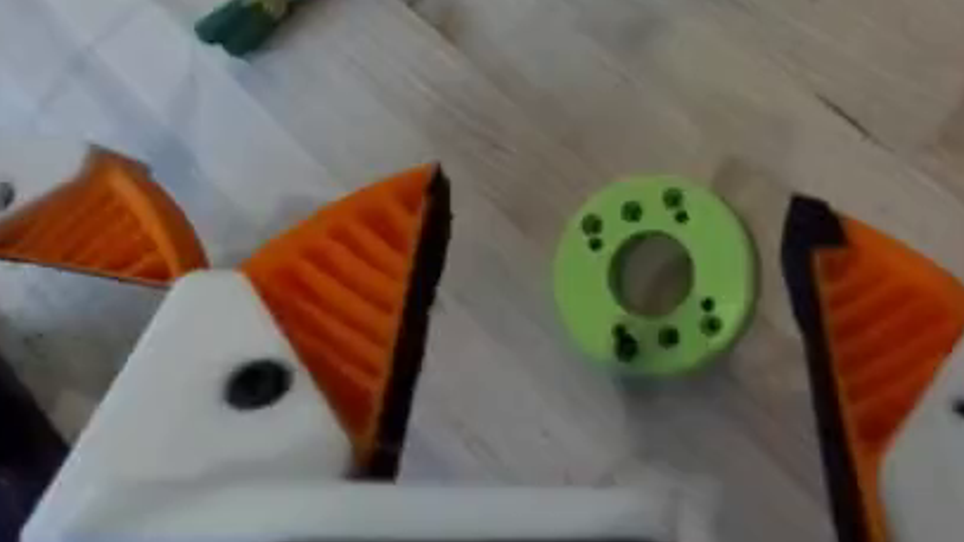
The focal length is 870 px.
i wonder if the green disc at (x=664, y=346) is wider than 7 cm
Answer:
Yes.
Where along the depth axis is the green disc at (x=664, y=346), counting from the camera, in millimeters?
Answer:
372 mm.
